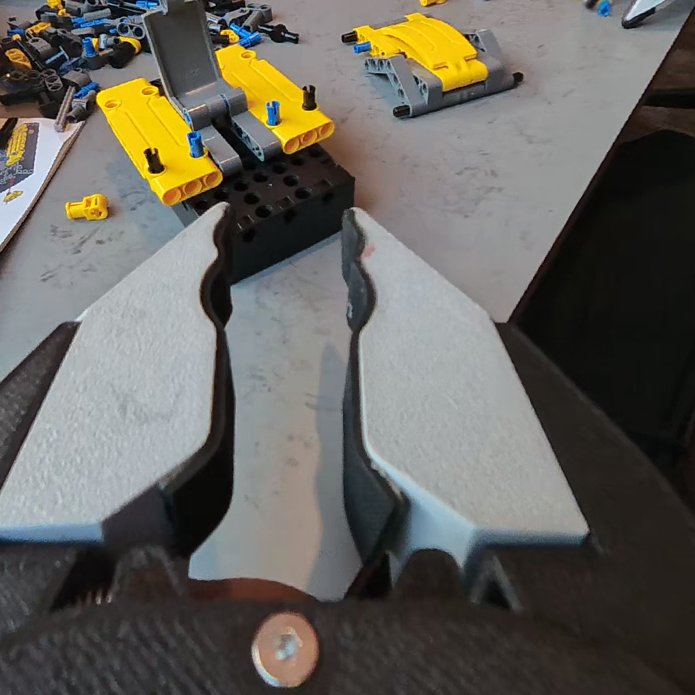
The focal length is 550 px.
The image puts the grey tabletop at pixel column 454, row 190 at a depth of 22.4 centimeters.
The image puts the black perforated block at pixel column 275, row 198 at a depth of 18.5 centimeters.
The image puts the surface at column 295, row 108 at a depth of 19.9 centimeters.
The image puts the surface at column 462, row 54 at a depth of 24.6 centimeters.
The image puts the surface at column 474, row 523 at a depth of 7.0 centimeters.
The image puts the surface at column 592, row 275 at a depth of 33.3 centimeters.
